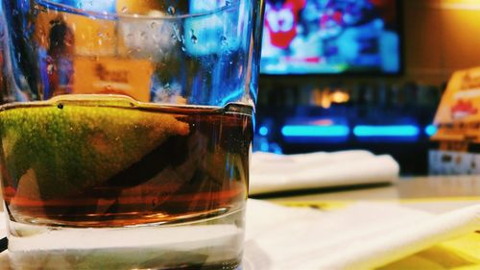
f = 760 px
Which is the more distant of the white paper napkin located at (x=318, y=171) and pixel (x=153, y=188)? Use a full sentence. Comparing the white paper napkin located at (x=318, y=171) with pixel (x=153, y=188), the object at greater depth is the white paper napkin located at (x=318, y=171).
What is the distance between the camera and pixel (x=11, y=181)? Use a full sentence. Pixel (x=11, y=181) appears at a camera distance of 41.8 cm.
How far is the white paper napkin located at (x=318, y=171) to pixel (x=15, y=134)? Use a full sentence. The estimated distance from pixel (x=15, y=134) to the white paper napkin located at (x=318, y=171) is 34.1 cm.
